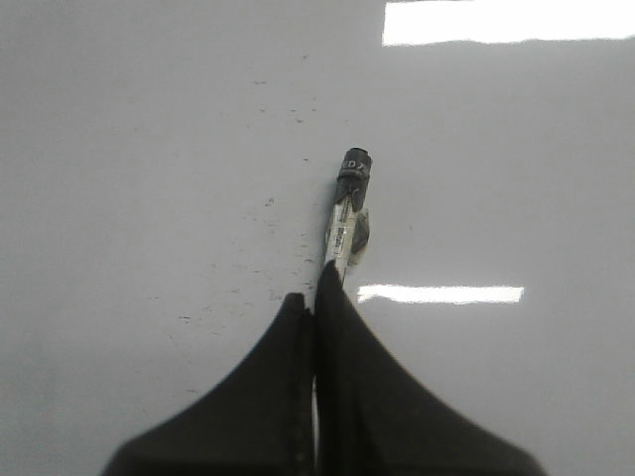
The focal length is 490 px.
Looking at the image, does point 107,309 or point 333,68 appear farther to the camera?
point 333,68

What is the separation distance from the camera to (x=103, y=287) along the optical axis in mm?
340

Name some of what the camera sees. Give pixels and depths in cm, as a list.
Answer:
- board (149, 149): 36.0 cm
- marker (347, 213): 28.0 cm

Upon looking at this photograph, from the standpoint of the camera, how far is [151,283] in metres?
0.339

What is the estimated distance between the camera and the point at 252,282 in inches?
13.28

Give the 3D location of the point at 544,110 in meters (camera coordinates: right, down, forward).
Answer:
(0.164, -0.078, 0.358)

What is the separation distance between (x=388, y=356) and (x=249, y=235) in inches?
10.42

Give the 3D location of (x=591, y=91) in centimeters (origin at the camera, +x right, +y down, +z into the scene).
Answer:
(19.9, -9.2, 36.0)

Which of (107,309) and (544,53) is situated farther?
(544,53)

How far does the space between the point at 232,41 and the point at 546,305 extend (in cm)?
29.5

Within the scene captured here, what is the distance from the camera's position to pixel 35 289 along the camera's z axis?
1.122 feet

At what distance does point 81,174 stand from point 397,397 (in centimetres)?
34.4

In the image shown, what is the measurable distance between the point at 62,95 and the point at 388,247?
0.267m

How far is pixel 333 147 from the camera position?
0.356 metres

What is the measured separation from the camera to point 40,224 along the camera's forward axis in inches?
13.85

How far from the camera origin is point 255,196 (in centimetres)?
35.0

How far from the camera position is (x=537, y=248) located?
340 mm
